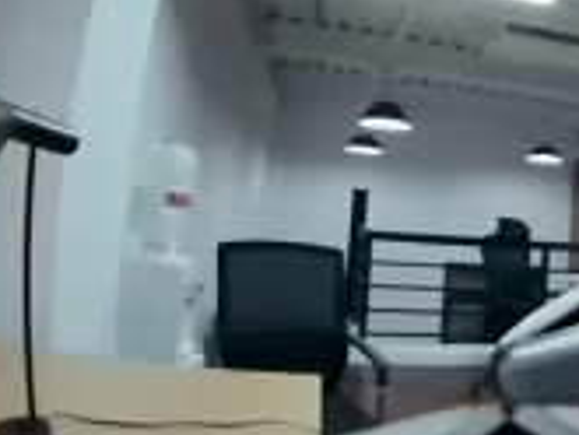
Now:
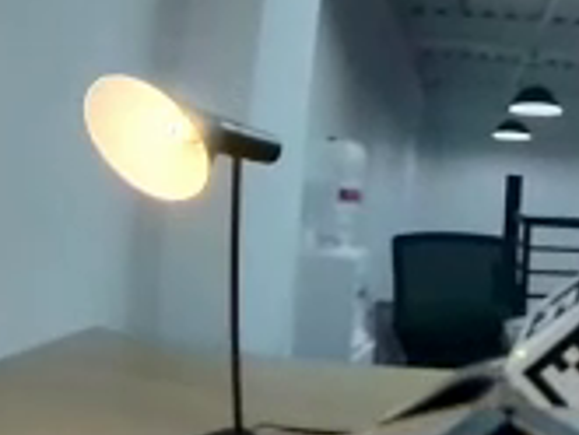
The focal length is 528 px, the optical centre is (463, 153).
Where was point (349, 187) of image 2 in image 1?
[178, 192]
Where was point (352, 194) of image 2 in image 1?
[181, 199]
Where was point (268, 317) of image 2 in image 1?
[86, 318]
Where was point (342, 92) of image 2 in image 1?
[180, 95]
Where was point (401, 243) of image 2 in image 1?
[227, 250]
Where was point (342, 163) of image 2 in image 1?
[172, 167]
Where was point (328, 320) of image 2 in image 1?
[153, 326]
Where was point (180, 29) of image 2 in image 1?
[6, 19]
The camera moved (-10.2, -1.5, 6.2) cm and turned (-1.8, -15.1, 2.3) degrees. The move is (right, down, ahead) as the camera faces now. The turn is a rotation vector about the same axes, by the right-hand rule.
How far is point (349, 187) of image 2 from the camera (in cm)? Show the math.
Same point in image 1: (178, 192)
Lens distortion: too large to triangulate
Depth by eye ~ 200.3 cm
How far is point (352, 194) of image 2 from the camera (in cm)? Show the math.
Same point in image 1: (181, 199)
Lens distortion: too large to triangulate
Depth by eye ~ 201.6 cm
